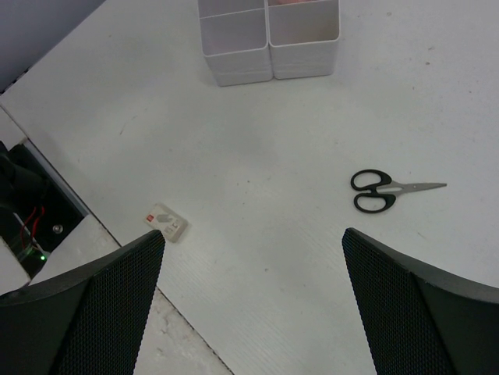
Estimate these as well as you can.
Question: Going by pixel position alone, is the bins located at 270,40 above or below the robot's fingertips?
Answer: Above

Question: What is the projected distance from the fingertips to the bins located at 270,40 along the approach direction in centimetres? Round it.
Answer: Roughly 33 cm

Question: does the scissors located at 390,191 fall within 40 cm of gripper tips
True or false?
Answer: True

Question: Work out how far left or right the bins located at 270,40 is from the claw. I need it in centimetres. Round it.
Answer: 2 cm to the right

